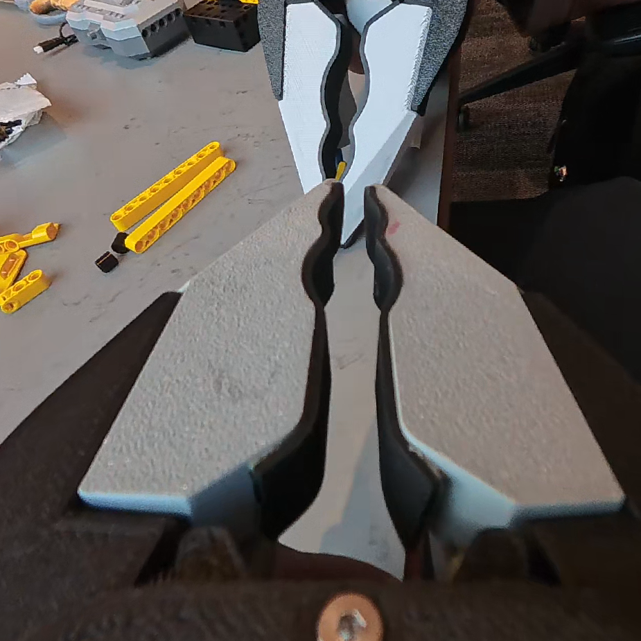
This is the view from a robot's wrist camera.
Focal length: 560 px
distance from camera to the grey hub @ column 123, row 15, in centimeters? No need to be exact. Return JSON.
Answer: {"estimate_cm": 39}
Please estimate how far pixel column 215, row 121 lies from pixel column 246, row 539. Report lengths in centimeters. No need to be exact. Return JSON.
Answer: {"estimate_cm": 31}
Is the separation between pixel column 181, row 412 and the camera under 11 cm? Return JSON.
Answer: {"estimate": true}
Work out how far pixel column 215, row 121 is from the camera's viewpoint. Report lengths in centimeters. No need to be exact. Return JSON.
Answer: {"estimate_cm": 34}
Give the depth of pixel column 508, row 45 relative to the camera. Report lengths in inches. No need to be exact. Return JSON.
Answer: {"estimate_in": 57}
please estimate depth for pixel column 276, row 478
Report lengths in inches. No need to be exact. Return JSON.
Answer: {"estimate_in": 3}
